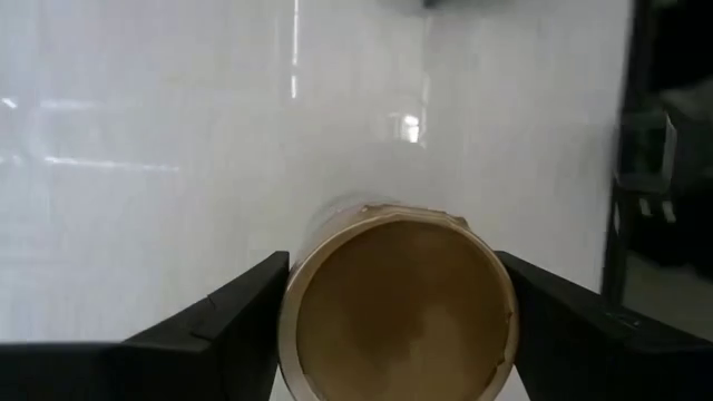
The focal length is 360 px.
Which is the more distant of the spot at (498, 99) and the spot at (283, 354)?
the spot at (498, 99)
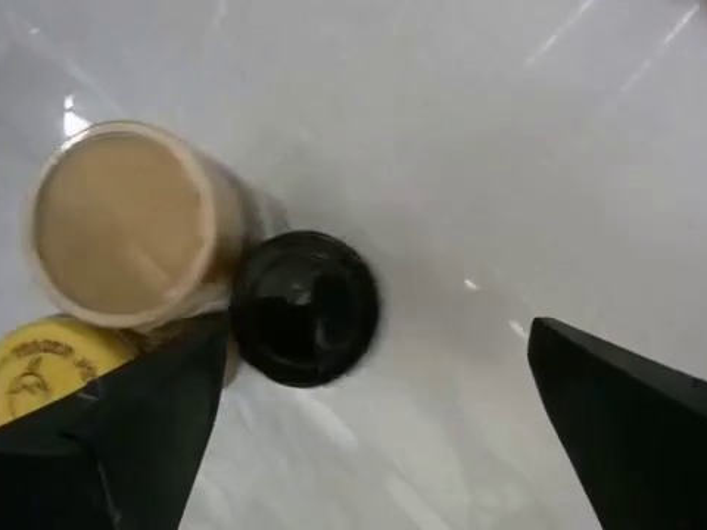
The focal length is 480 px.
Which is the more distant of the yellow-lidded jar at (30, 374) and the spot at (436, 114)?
the spot at (436, 114)
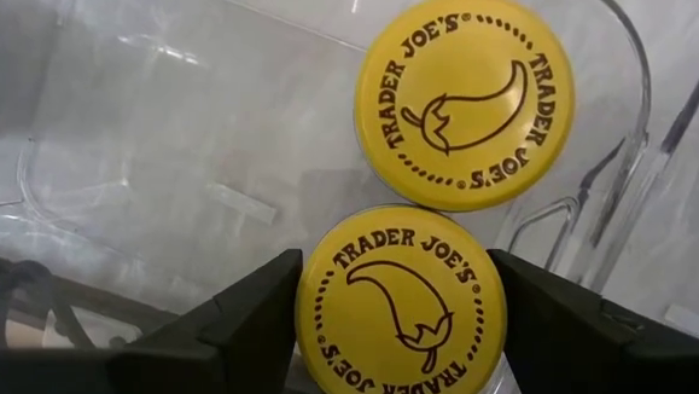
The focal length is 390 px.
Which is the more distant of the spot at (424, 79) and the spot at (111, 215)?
the spot at (111, 215)
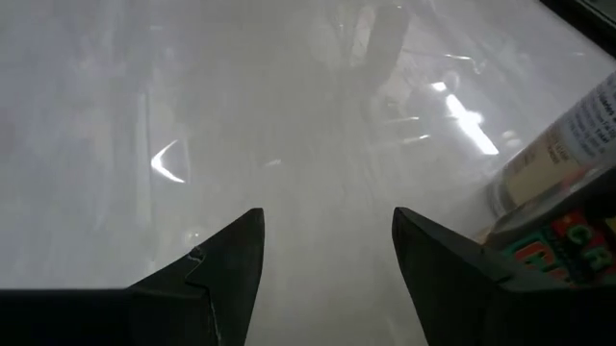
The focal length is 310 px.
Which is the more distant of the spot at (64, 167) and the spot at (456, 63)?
the spot at (456, 63)
